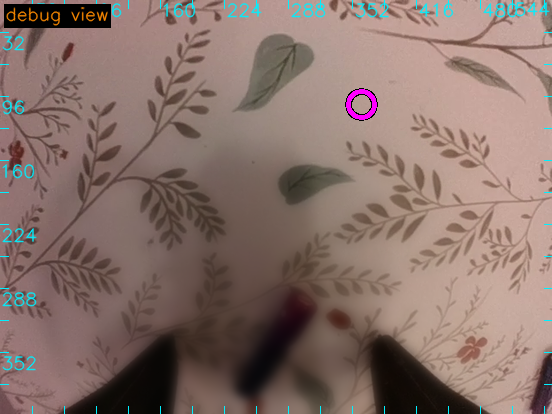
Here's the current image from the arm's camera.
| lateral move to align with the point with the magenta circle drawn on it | Right by 0.028 meters |
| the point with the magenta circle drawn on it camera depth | 0.090 meters |
